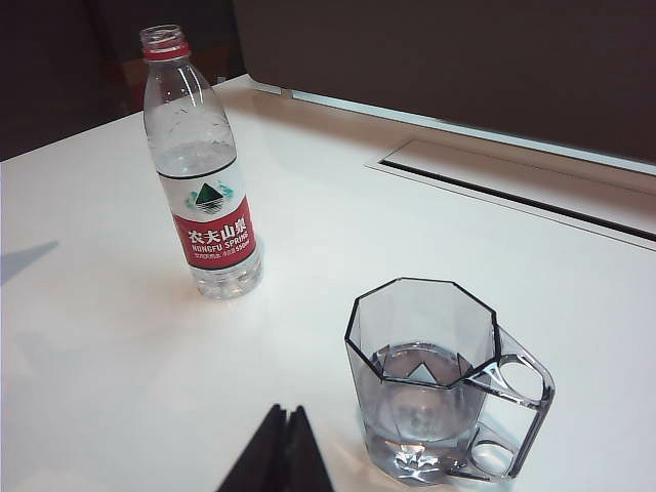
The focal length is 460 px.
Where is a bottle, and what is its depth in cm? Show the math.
Pixel: (188, 128)
Edges: (158, 26), (235, 296)
Span in the image = √((235 - 158)² + (296 - 26)²) = 281 px
Actual span ≈ 22.6 cm
Distance = focal length · actual span / span in the image = 460 · 22.6 / 281 = 37.0 cm
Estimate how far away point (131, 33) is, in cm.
243.0
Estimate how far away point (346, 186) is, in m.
0.595
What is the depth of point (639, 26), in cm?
47.6
